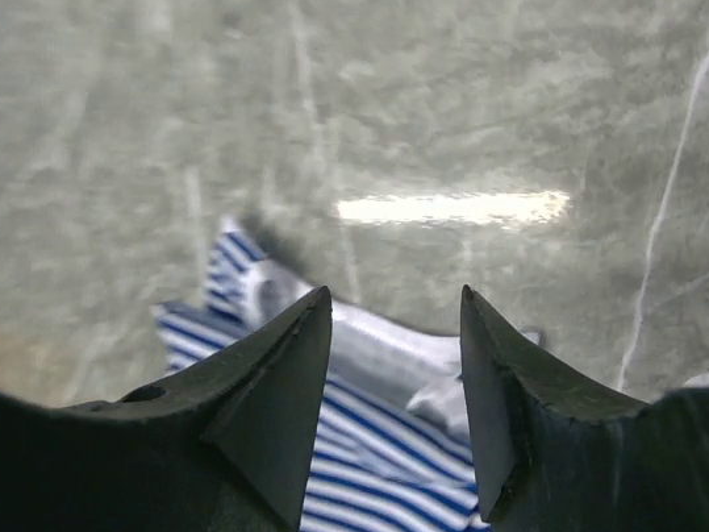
<question>I want to know the distance between the gripper fingertips and the striped cloth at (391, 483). Answer in inches. Tell me briefly.</question>
<answer>Looks like 5.8 inches.</answer>
